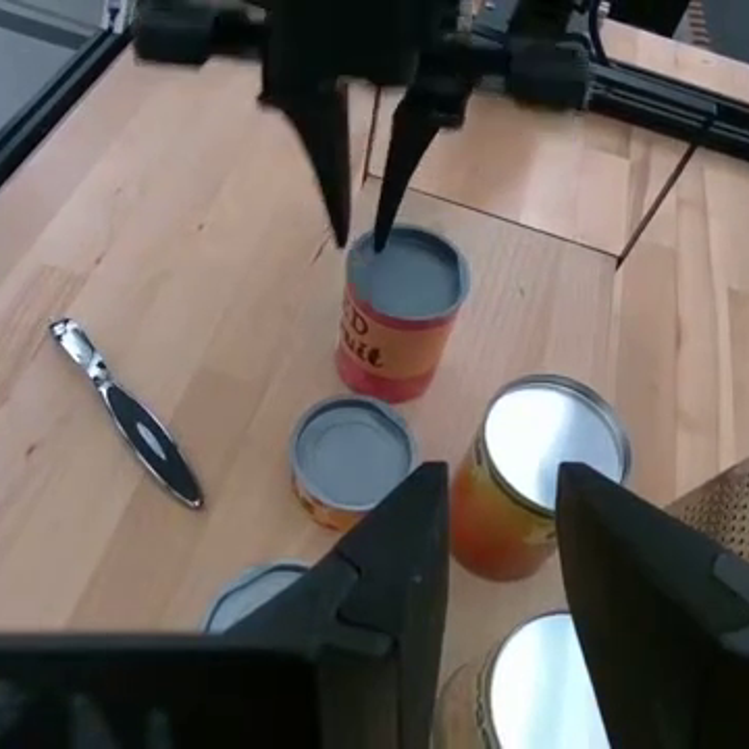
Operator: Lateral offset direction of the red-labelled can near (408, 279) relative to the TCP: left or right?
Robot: left
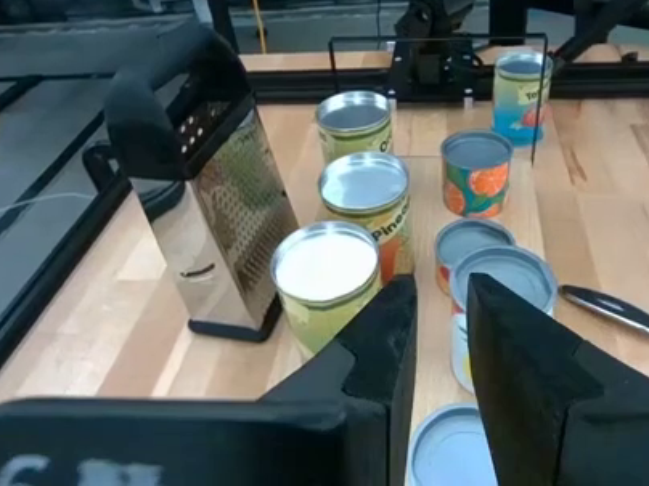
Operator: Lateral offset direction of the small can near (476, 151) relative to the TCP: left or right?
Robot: right
